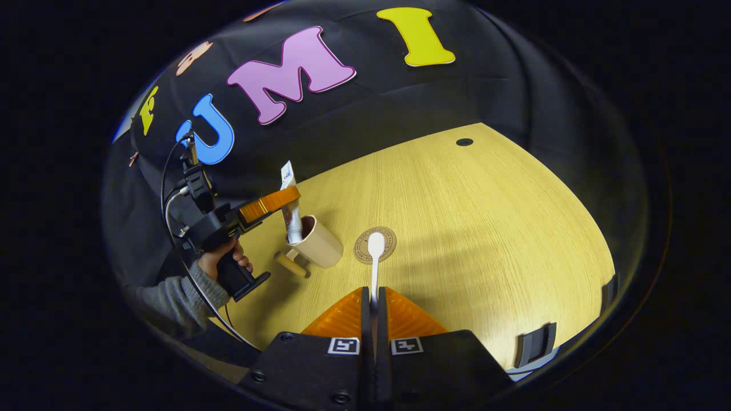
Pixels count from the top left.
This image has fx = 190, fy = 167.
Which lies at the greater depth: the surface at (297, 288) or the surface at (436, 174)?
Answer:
the surface at (436, 174)
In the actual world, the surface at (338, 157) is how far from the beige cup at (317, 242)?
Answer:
about 47.7 centimetres
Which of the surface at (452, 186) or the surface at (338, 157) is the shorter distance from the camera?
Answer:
the surface at (452, 186)
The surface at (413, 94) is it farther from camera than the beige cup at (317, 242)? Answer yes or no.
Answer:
yes
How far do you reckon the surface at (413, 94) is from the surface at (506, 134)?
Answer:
about 38.8 centimetres
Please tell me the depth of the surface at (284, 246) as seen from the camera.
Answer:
about 49.7 centimetres
